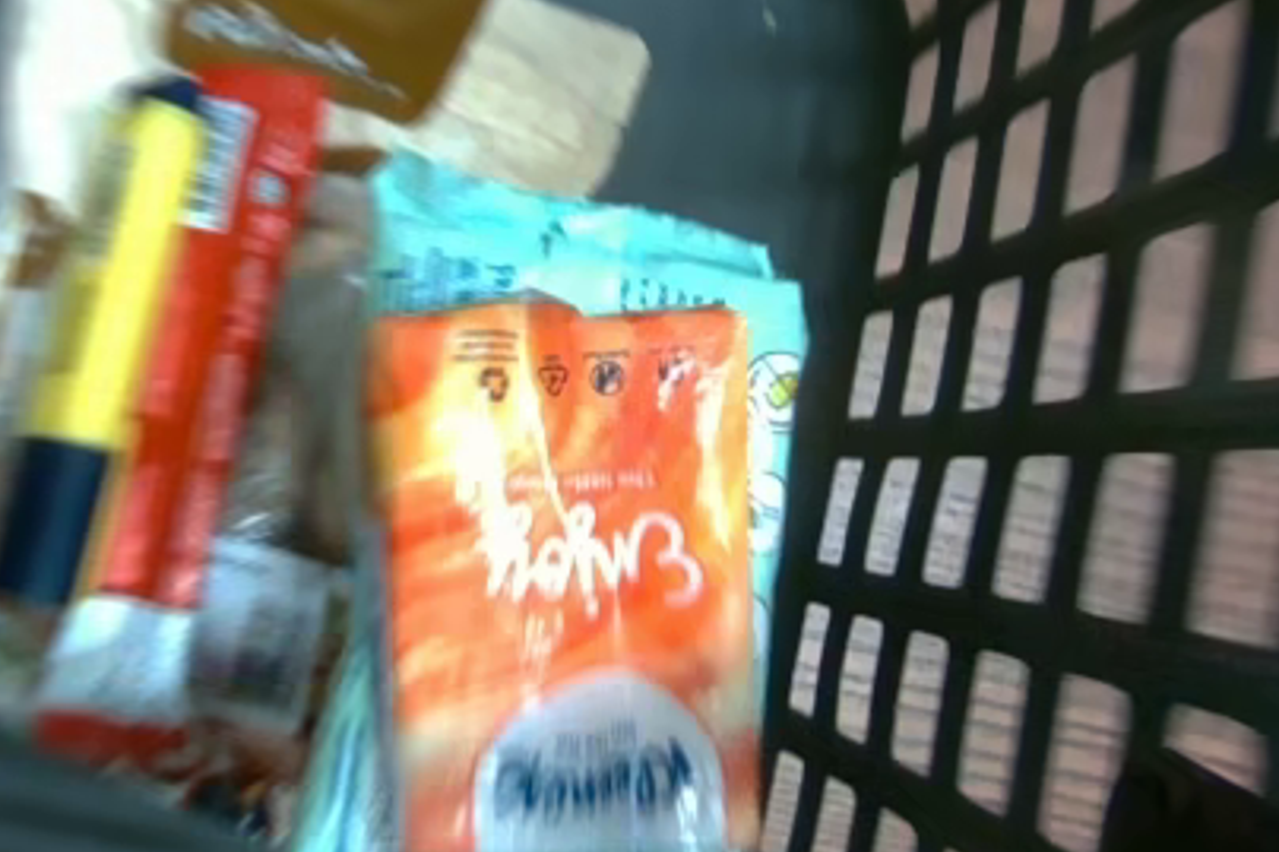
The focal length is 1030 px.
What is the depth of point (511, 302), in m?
0.14
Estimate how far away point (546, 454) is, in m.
0.14
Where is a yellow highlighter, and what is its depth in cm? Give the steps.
Position in the image: (125, 258)
Endpoints: (29, 603), (171, 81)
Apparent size = √((171 − 29)² + (603 − 81)²) = 541 px
Real size ≈ 12.0 cm
Depth = focal length × real size ÷ apparent size = 1030 × 12.0 ÷ 541 = 22.8 cm
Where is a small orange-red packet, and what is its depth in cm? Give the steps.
Position in the image: (552, 416)
Endpoints: (385, 587), (749, 577)
Apparent size = √((749 − 385)² + (587 − 577)²) = 364 px
Real size ≈ 5.0 cm
Depth = focal length × real size ÷ apparent size = 1030 × 5.0 ÷ 364 = 14.1 cm
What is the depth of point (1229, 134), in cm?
15.7
